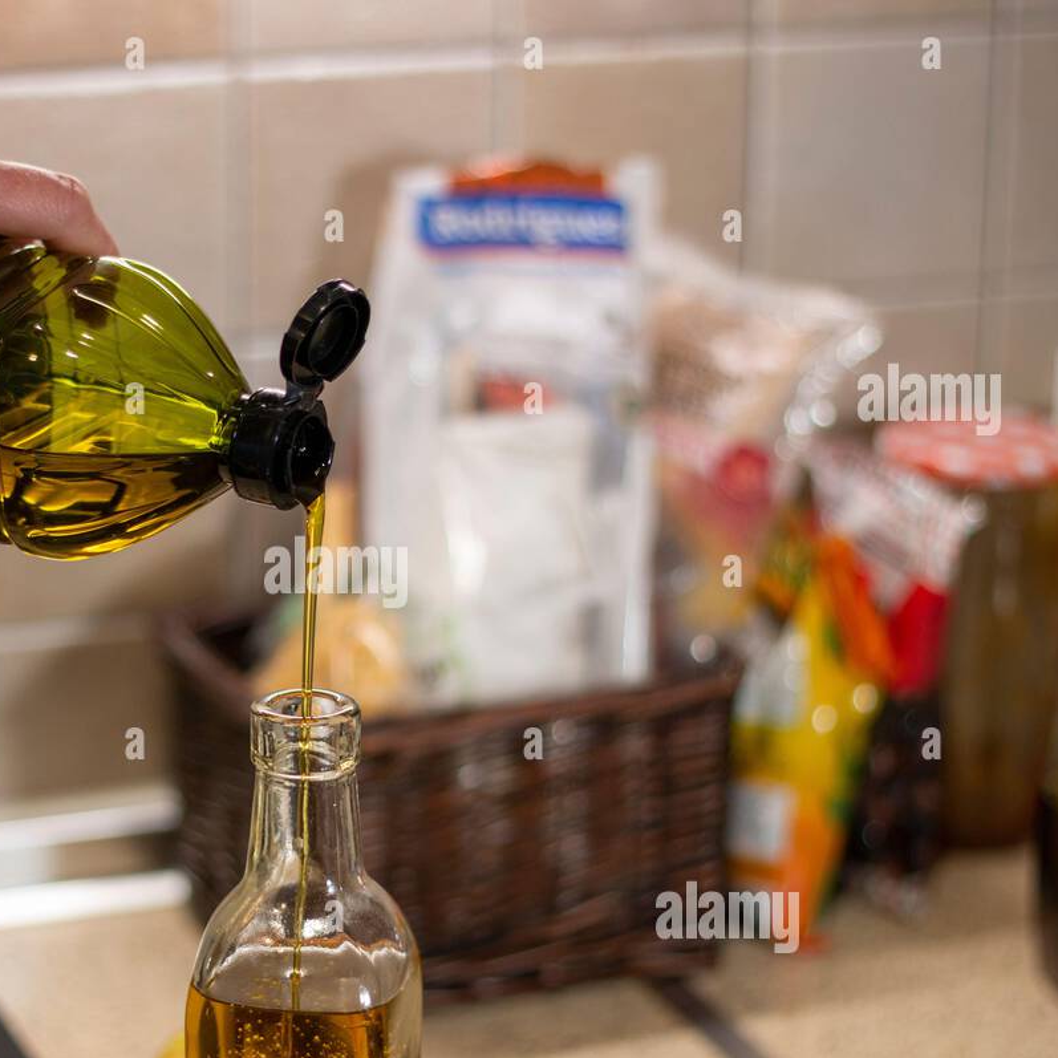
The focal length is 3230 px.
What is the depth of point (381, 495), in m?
1.350
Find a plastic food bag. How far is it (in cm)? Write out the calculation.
Position in the image: (513, 425)
Endpoints: (507, 171), (523, 694)
Apparent size = sqrt((523 - 507)^2 + (694 - 171)^2) = 523 px
Physical size ≈ 21.9 cm
Depth = focal length * physical size / apparent size = 3230 * 21.9 / 523 = 135.3 cm
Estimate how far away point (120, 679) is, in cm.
146.0
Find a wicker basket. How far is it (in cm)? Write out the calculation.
Position in the image: (490, 815)
Endpoints: (179, 758), (722, 862)
Apparent size = sqrt((722 - 179)^2 + (862 - 758)^2) = 553 px
Physical size ≈ 22.6 cm
Depth = focal length * physical size / apparent size = 3230 * 22.6 / 553 = 132.0 cm
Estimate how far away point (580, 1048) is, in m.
1.302
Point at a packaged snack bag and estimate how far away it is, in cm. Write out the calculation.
Position in the image: (806, 722)
Endpoints: (799, 940), (830, 535)
Apparent size = sqrt((830 - 799)^2 + (940 - 535)^2) = 406 px
Physical size ≈ 17.3 cm
Depth = focal length * physical size / apparent size = 3230 * 17.3 / 406 = 137.6 cm
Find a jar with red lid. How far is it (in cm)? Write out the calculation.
Position in the image: (997, 612)
Endpoints: (997, 843), (1001, 418)
Apparent size = sqrt((1001 - 997)^2 + (843 - 418)^2) = 425 px
Physical size ≈ 19.2 cm
Depth = focal length * physical size / apparent size = 3230 * 19.2 / 425 = 145.9 cm
